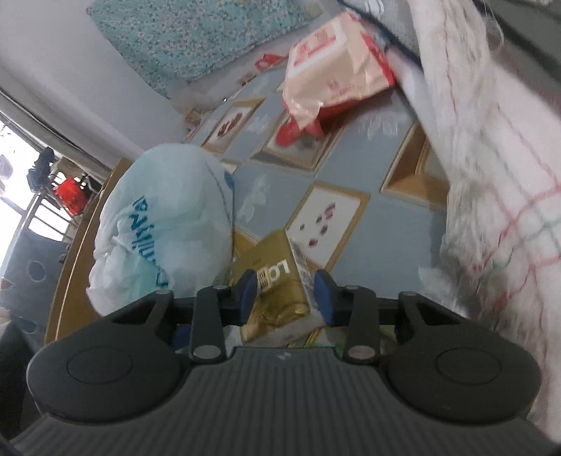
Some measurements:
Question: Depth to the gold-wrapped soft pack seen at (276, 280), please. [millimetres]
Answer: 133

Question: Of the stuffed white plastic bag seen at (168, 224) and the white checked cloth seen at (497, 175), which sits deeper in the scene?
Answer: stuffed white plastic bag

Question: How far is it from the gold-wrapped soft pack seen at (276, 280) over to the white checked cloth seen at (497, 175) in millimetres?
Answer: 115

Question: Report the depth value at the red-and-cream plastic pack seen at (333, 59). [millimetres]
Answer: 199

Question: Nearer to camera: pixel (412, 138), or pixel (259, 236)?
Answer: pixel (412, 138)

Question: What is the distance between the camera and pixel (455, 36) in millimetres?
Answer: 91

